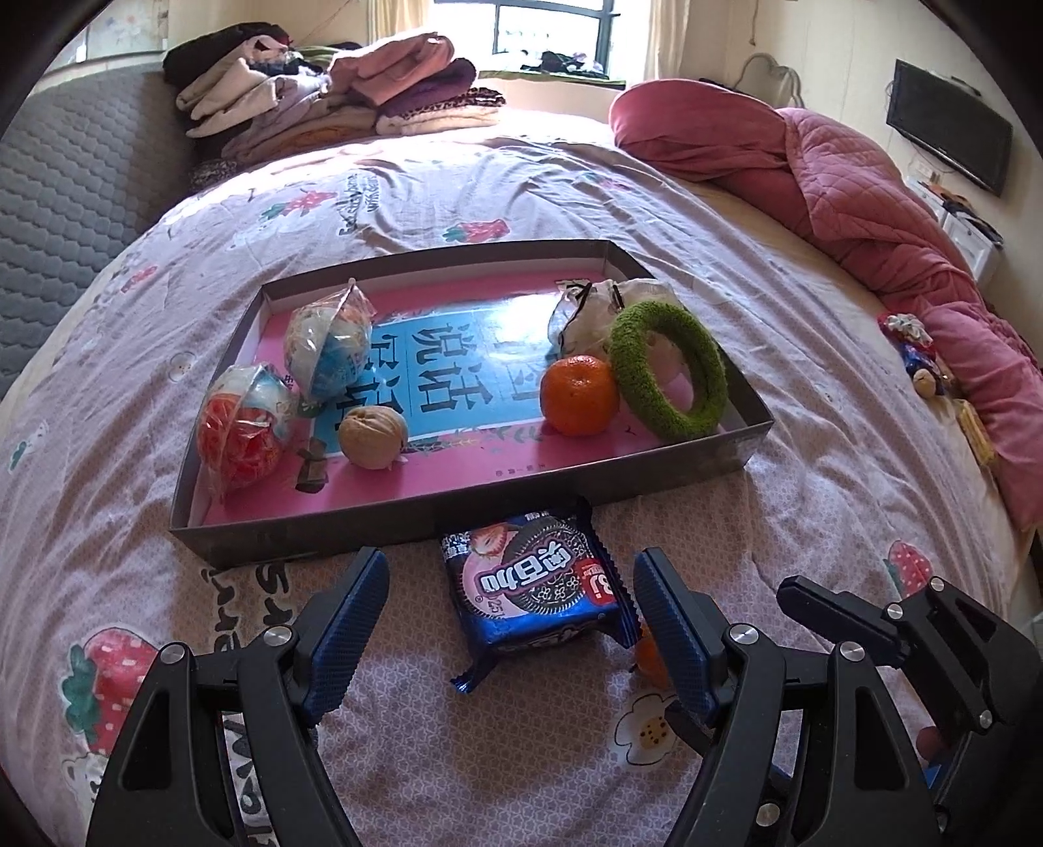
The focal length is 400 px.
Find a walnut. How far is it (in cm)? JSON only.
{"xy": [373, 427], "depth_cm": 17.1}
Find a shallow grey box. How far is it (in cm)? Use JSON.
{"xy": [470, 515], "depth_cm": 15.9}
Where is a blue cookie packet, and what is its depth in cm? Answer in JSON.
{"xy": [535, 587], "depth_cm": 13.2}
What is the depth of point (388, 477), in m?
0.19
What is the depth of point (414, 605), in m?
0.15
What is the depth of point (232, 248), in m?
0.36
